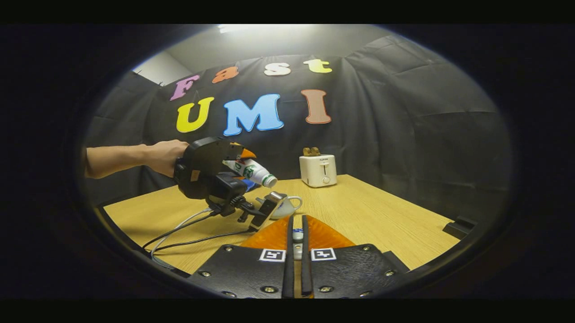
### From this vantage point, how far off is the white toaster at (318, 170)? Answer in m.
around 0.552 m

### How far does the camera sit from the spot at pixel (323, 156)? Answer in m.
around 0.550 m

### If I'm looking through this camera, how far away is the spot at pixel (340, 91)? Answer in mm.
around 647 mm

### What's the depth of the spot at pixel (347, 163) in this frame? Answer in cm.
around 73.8 cm

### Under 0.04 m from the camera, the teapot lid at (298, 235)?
no

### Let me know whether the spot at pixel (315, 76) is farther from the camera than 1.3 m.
no

